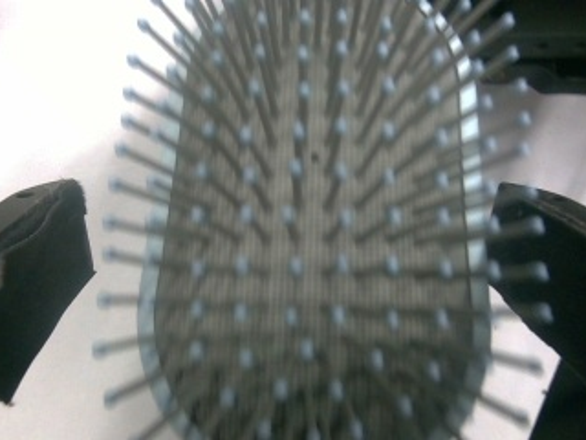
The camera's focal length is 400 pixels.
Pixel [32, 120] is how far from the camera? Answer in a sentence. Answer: The distance from the camera to pixel [32, 120] is 0.136 m.
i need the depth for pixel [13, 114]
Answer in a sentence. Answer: The camera is separated from pixel [13, 114] by 0.135 m.
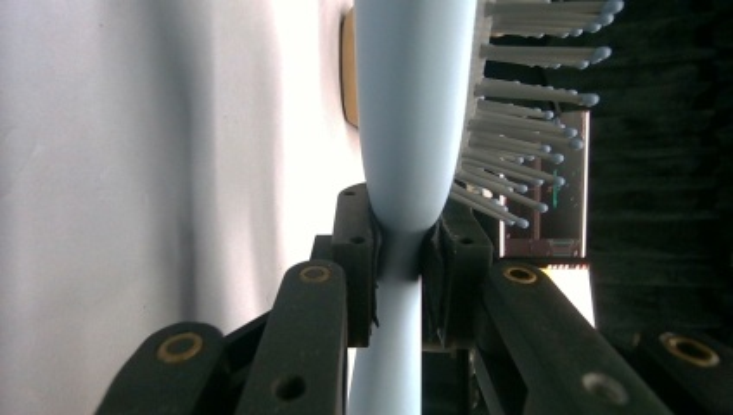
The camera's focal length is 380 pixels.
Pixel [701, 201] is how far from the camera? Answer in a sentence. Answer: The distance from the camera to pixel [701, 201] is 1.725 m.
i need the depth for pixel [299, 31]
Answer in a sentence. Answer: The camera is separated from pixel [299, 31] by 0.171 m.
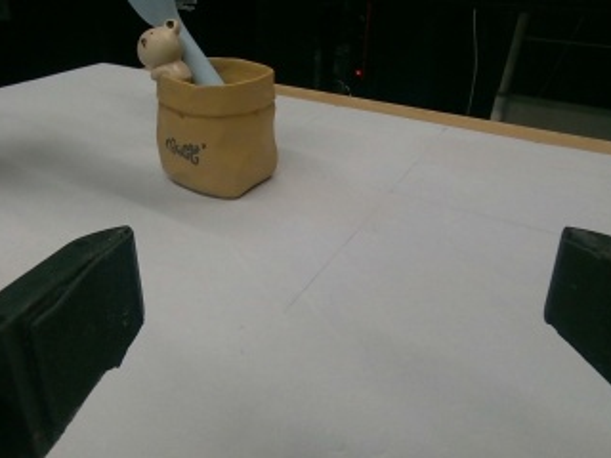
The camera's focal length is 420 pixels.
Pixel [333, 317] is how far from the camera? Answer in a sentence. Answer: The distance from the camera to pixel [333, 317] is 0.192 m.
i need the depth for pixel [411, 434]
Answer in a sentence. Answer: The camera is separated from pixel [411, 434] by 0.146 m.
